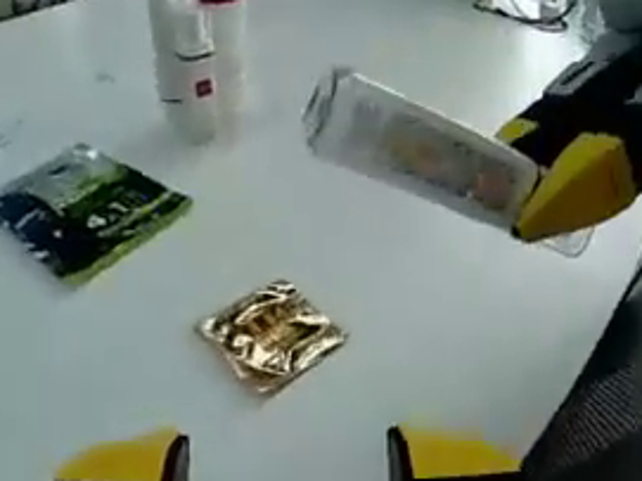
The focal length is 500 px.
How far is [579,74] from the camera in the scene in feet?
0.67

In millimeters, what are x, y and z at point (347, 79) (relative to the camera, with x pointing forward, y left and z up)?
(144, -8, 48)

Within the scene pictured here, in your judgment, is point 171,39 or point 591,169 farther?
point 171,39

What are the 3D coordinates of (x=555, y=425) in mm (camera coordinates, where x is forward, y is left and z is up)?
(243, -131, -103)

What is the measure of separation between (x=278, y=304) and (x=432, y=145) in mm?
165

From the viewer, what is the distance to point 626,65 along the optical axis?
0.622 feet

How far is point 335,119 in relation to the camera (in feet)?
0.48

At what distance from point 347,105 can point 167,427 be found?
0.17m

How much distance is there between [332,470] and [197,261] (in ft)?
0.54

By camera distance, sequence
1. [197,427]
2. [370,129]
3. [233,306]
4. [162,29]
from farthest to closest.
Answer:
[162,29], [233,306], [197,427], [370,129]

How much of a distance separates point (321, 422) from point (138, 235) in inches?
7.25

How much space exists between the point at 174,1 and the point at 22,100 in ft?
0.90

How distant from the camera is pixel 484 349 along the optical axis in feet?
0.91

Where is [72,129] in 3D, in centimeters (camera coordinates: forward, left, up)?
(45.2, 25.0, 11.0)

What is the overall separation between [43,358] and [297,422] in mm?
145

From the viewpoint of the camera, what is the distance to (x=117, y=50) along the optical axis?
64.3 cm

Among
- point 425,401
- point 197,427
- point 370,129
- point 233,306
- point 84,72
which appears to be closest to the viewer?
point 370,129

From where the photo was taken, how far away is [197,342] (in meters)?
0.27

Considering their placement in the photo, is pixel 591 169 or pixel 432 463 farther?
pixel 591 169

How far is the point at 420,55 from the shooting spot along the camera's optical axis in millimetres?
675

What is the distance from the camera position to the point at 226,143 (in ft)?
1.44

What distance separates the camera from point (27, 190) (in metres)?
0.36

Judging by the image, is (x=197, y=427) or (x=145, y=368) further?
(x=145, y=368)
